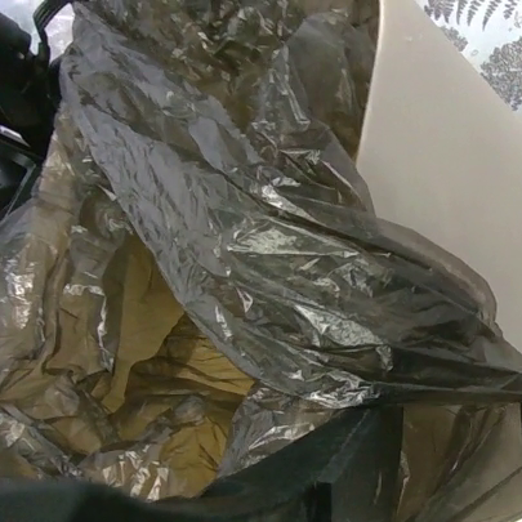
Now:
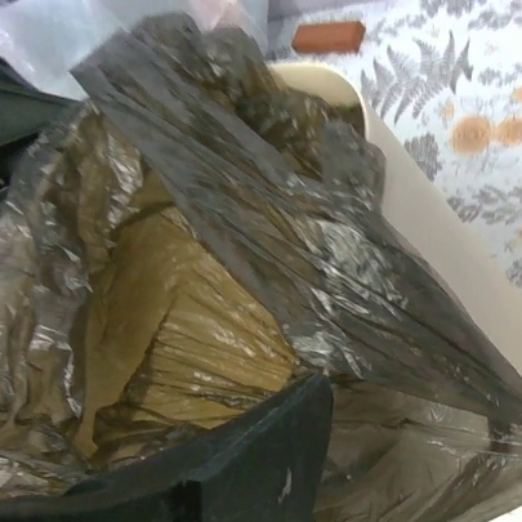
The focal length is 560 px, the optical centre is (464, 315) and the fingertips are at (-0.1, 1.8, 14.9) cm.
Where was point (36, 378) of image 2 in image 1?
[71, 325]
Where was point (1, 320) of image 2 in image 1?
[41, 259]
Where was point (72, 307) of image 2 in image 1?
[110, 250]
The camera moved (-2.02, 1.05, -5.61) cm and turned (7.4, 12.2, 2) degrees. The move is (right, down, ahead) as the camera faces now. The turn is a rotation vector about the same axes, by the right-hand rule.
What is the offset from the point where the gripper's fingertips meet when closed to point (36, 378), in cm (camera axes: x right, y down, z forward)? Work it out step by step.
Match in image 1: (71, 325)
Lens distortion: small
Without the rotation = (71, 325) rotated by (-7.4, -12.2, -2) degrees = (-148, 427)
Disparity in x = -148 - 36 = -184 px
Pixels from centre = -148 - 464 = -612 px
Depth = (focal length * move right - pixels from centre * move ahead) / disparity = (560 * (-2.02) - (-612) * (-5.61)) / (-184) = (-1131.2 - 3433.32) / (-184) = -4564.52 / (-184) = 24.8 cm
Right of the camera ≈ -19.2 cm
Down from the camera ≈ 2.8 cm
From the fingertips = (right, down, depth) - fingertips = (-19.2, 2.8, 24.8) - (-0.1, 1.8, 14.9) = (-19.1, 1.0, 9.9) cm
Would the fingertips close on that exact spot? no
